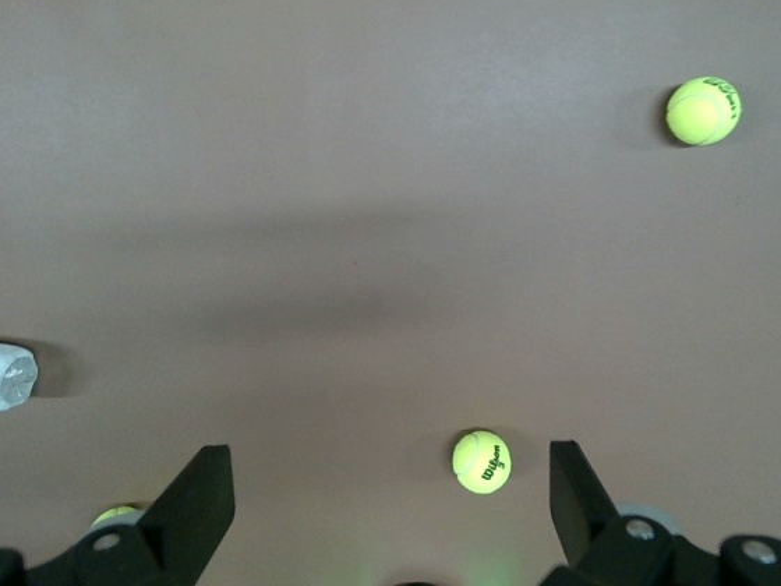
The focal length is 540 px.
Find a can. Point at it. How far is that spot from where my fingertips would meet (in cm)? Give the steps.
Where the fingertips would meet: at (391, 449), depth ≈ 16.4 cm
Can: at (3, 378), depth ≈ 60.5 cm
Ahead = object depth - fingertip depth = 60.5 - 16.4 = 44.1 cm
Right of the fingertips ≈ -46.9 cm
Down from the fingertips ≈ 8.2 cm
Straight-line distance = √(ahead² + right² + down²) = √(44.1² + (-46.9)² + 8.2²) = 64.9 cm
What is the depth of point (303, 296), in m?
0.633
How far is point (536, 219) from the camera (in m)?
0.606
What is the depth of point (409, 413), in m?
0.662
